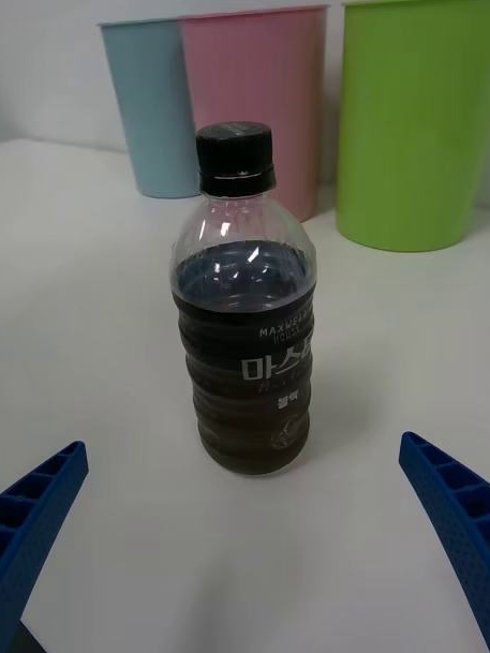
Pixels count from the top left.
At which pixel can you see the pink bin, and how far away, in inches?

(262,101), 17.4in

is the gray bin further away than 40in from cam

Gray bin not found.

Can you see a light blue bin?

Yep.

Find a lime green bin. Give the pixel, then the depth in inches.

(421,119), 15.0in

